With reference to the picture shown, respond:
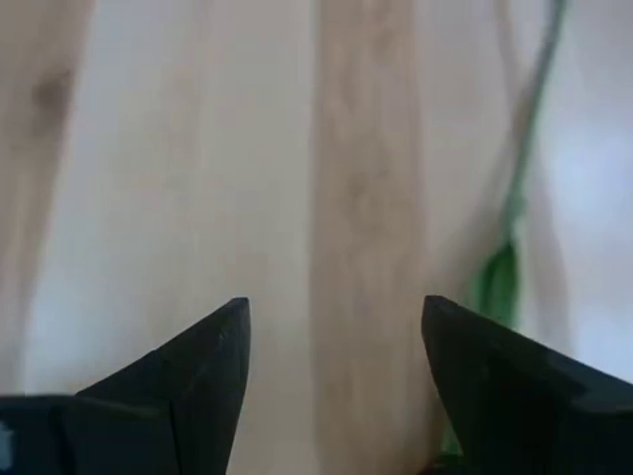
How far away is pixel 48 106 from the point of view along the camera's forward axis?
0.477 feet

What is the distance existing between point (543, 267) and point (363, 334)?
0.084m

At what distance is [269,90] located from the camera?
0.552 feet

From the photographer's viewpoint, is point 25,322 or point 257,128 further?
point 257,128

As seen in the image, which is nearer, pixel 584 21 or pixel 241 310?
pixel 241 310

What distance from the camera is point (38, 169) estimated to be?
0.139 m

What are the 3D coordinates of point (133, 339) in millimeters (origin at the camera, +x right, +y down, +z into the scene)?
(-58, 32, 132)

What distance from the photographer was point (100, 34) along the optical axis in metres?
0.157

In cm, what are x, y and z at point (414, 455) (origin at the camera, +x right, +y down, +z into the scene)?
(3.3, 7.4, 14.4)

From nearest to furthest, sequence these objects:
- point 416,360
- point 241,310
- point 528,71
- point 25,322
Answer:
1. point 241,310
2. point 25,322
3. point 416,360
4. point 528,71

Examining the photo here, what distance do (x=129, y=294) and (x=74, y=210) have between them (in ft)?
0.112

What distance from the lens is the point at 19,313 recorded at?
0.126 metres

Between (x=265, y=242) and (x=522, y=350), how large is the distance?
0.313 ft

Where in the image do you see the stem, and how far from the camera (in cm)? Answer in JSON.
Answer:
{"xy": [521, 186], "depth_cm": 18.6}

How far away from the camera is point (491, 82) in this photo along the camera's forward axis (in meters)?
0.198

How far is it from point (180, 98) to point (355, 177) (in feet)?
0.238

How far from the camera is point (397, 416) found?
146mm

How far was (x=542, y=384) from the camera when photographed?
63mm
